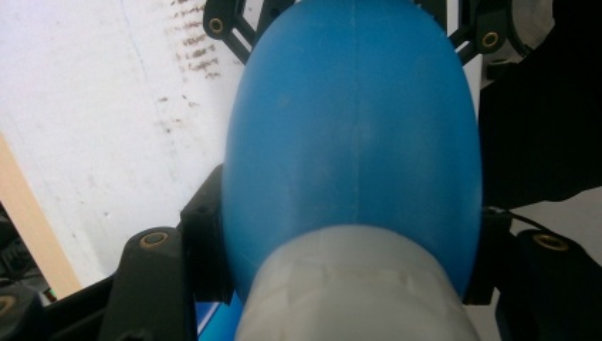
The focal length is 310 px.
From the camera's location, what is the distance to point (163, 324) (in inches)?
2.00

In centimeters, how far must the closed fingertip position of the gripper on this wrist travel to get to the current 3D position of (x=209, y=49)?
22.2

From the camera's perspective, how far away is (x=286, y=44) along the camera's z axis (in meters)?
0.073

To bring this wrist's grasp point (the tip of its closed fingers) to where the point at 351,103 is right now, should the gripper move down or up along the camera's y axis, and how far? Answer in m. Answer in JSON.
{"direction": "up", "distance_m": 0.022}

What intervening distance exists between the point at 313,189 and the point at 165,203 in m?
0.329

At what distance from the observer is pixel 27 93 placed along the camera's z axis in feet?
1.062

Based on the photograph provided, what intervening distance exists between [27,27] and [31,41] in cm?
1.2

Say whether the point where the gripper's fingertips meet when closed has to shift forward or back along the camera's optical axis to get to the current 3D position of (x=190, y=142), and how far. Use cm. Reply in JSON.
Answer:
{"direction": "forward", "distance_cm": 20.4}

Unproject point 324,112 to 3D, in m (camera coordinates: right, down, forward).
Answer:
(0.005, -0.013, 0.068)

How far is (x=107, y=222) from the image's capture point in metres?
0.377

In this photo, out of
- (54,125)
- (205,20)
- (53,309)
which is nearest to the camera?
(53,309)

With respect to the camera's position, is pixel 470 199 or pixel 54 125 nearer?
pixel 470 199

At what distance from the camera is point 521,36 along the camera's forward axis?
75.4 cm

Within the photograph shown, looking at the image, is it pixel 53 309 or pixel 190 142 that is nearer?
pixel 53 309

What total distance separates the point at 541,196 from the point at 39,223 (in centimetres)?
67.1

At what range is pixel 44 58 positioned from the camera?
30.5 centimetres

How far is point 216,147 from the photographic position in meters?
0.314

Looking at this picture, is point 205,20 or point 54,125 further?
point 54,125

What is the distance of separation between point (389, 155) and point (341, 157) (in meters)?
0.010

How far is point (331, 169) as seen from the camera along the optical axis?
0.067 meters

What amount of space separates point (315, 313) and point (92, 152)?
378 millimetres

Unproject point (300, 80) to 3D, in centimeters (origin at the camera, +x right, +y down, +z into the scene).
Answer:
(0.0, -2.0, 7.0)

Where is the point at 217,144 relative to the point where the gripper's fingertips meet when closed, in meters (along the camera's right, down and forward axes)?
(-0.094, -0.035, 0.200)

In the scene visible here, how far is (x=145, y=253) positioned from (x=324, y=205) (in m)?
0.041

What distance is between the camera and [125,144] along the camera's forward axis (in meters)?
0.330

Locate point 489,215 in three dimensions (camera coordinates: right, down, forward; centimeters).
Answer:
(4.8, 1.1, 7.9)

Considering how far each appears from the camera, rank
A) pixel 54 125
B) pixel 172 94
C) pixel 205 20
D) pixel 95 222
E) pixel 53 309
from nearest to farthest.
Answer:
pixel 53 309
pixel 205 20
pixel 172 94
pixel 54 125
pixel 95 222
